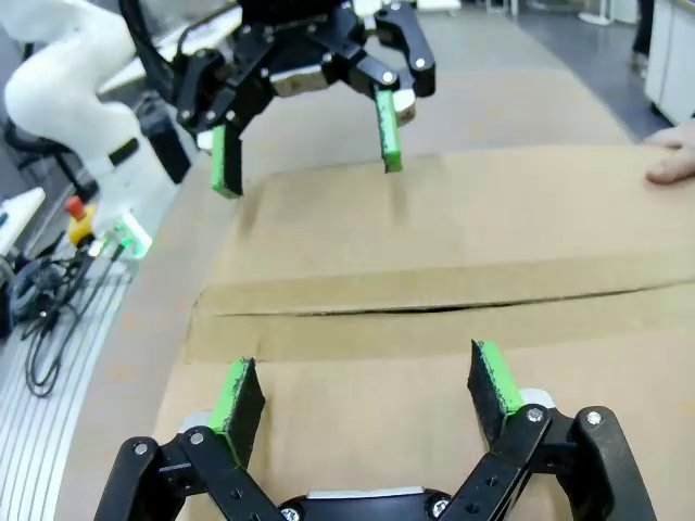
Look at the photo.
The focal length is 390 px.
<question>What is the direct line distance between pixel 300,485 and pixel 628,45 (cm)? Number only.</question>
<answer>427</answer>
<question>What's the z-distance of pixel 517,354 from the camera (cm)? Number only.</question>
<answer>15</answer>
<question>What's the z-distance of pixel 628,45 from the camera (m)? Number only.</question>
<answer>2.64</answer>
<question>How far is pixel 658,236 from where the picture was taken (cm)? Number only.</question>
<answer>16</answer>
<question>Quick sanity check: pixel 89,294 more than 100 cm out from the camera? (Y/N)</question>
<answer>N</answer>
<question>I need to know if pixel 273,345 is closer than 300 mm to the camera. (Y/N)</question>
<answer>Y</answer>
